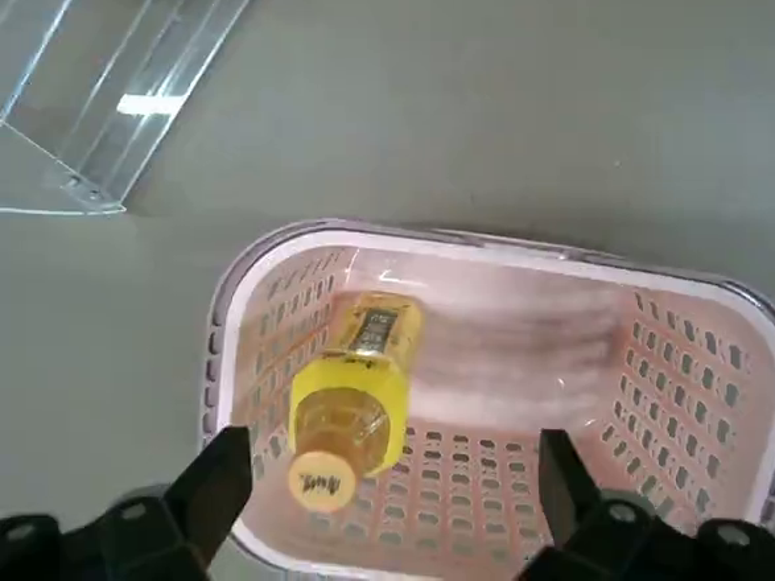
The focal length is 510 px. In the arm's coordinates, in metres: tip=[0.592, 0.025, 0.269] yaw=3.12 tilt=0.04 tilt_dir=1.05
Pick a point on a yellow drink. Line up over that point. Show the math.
Yellow drink: at (350, 390)
Where the gripper would land: (426, 282)
Offset right in the picture ≈ -0.032 m
Offset up in the picture ≈ -0.023 m
Picture right, in the arm's axes = (cos(yaw), sin(yaw)) = (cos(3.12), sin(3.12)) = (-1.000, 0.022)
Picture up, in the arm's axes = (-sin(yaw), cos(yaw)) = (-0.022, -1.000)
Move = offset right × picture right + offset up × picture up = -0.032 × (-1.000, 0.022) + (-0.023) × (-0.022, -1.000) = (0.033, 0.022) m
Target = tip + move = (0.592, 0.025) + (0.033, 0.022) = (0.625, 0.047) m
Length of the move = √(0.033² + 0.022²) = 0.040 m
Lined up to begin with (within 0.02 m)? 0.040 ≥ 0.02, so no
